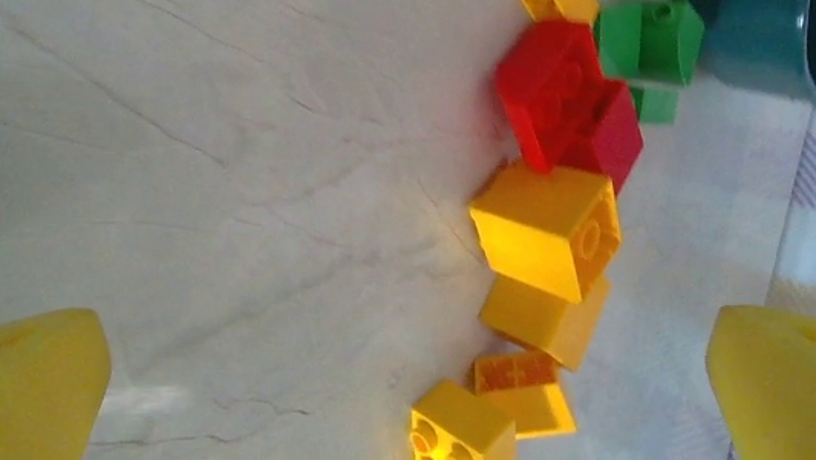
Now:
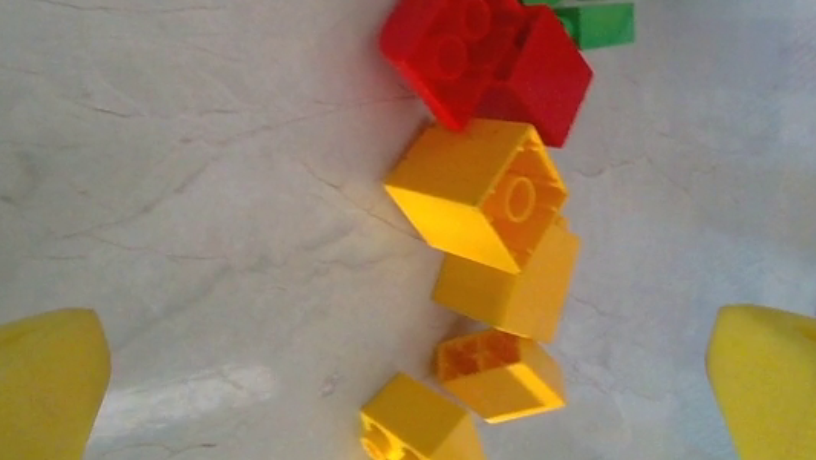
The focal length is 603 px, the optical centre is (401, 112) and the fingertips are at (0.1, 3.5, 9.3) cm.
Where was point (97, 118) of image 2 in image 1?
[294, 108]
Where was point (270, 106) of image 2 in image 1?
[406, 123]
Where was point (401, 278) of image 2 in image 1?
[463, 294]
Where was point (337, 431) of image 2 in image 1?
[392, 422]
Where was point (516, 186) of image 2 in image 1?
[590, 228]
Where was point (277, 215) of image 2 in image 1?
[392, 218]
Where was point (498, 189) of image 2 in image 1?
[580, 227]
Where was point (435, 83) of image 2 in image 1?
[538, 129]
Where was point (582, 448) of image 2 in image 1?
out of view
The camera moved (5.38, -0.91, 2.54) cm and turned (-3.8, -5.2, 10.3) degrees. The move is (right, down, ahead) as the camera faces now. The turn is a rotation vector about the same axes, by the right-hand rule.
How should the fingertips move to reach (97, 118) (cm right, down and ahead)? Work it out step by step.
In image 1: (294, 108)
Lens distortion: small
Corrected for the turn = (294, 108) rotated by (3.8, 5.2, -10.3) degrees = (347, 83)
Shift in x = 347 − 97 = 250 px
Pixels from centre = 347 − 401 = -54 px
Depth = (focal length × move right − pixels from centre × move ahead) / shift = (603 × 5.38 − (-54) × 2.54) / 250 = (3244.14 − (-137.16)) / 250 = 3381.3 / 250 = 13.5 cm
Right of the camera = (x − centre x) × depth / focal length = (97 − 401) × 13.5 / 603 = -6.8 cm
Down from the camera = (y − centre y) × depth / focal length = (118 − 112) × 13.5 / 603 = 0.1 cm
Offset = (right, down, depth) − fingertips = (-6.8, 0.1, 13.5) − (0.1, 3.5, 9.3) = (-6.9, -3.4, 4.2) cm
Is that point where the fingertips would close? no
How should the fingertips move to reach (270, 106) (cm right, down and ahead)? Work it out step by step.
In image 1: (406, 123)
Lens distortion: small
Corrected for the turn = (406, 123) rotated by (3.8, 5.2, -10.3) degrees = (459, 77)
Shift in x = 459 − 270 = 189 px
Pixels from centre = 459 − 401 = 58 px
Depth = (focal length × move right − pixels from centre × move ahead) / shift = (603 × 5.38 − 58 × 2.54) / 189 = (3244.14 − 147.32) / 189 = 3096.82 / 189 = 16.4 cm
Right of the camera = (x − centre x) × depth / focal length = (270 − 401) × 16.4 / 603 = -3.6 cm
Down from the camera = (y − centre y) × depth / focal length = (106 − 112) × 16.4 / 603 = -0.2 cm
Offset = (right, down, depth) − fingertips = (-3.6, -0.2, 16.4) − (0.1, 3.5, 9.3) = (-3.7, -3.7, 7.1) cm
Is that point where the fingertips would close? no
